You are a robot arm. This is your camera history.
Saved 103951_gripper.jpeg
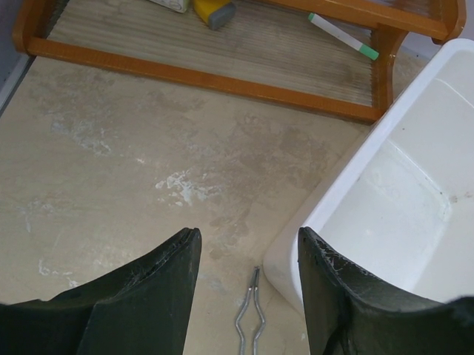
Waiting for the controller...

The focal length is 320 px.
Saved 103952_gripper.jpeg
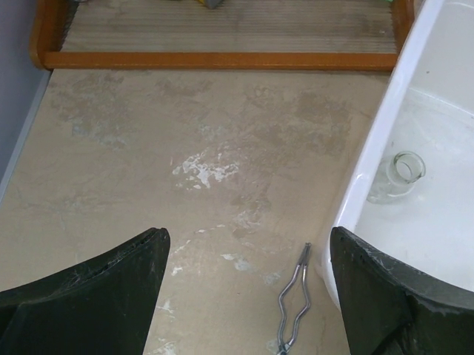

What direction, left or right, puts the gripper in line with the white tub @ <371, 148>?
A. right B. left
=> A
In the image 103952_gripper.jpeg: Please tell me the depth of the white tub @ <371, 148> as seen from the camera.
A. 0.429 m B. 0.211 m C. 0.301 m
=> B
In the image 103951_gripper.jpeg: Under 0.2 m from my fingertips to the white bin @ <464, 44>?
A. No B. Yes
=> A
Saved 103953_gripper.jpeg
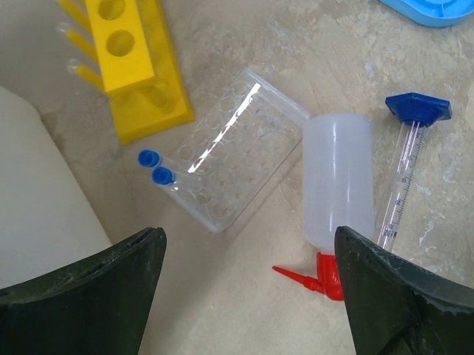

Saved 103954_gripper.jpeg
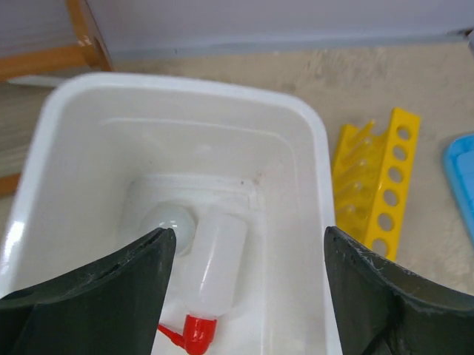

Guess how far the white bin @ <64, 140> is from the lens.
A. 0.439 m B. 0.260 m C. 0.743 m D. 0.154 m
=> B
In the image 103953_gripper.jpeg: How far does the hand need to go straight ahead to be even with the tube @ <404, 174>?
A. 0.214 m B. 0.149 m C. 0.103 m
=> C
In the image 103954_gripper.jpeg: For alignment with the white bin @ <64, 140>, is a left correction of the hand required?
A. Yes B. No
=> A
